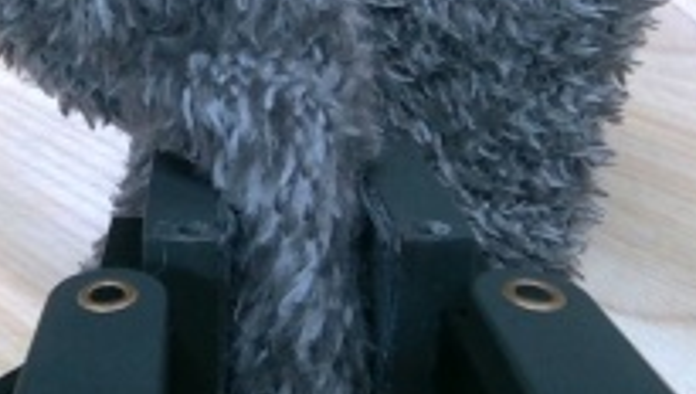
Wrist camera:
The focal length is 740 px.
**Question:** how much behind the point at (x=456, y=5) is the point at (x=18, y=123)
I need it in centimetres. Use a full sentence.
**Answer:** The front-to-back separation from the point at (x=456, y=5) back to the point at (x=18, y=123) is 7.5 cm.

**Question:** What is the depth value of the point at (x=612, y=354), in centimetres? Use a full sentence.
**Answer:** The z-distance from the camera to the point at (x=612, y=354) is 6.9 cm.

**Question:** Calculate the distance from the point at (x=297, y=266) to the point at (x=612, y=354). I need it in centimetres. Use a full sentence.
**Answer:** The direct distance between the point at (x=297, y=266) and the point at (x=612, y=354) works out to 3.0 cm.

